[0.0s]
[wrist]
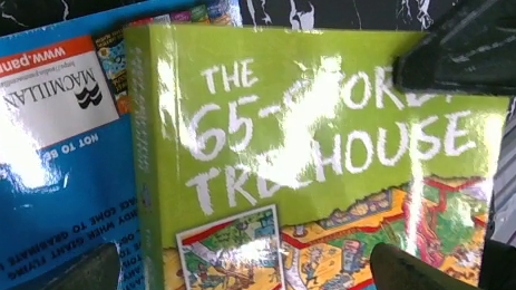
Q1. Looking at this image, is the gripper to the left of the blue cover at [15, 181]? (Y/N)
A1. N

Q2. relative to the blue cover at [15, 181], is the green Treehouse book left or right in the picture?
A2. right

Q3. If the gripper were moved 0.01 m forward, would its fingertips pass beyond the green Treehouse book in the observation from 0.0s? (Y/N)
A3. N

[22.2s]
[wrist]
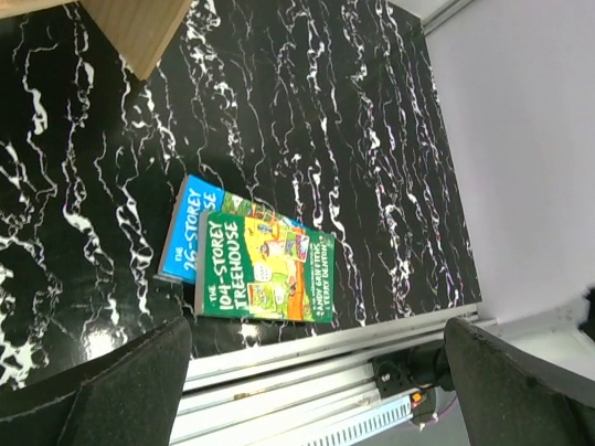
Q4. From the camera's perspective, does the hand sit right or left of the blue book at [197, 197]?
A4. right

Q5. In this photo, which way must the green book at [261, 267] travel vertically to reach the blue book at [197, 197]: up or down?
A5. up

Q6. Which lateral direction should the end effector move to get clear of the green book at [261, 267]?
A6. right

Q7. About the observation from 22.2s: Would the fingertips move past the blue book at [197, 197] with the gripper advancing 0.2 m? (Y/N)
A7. N

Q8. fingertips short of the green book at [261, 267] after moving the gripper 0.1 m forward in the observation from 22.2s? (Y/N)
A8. Y

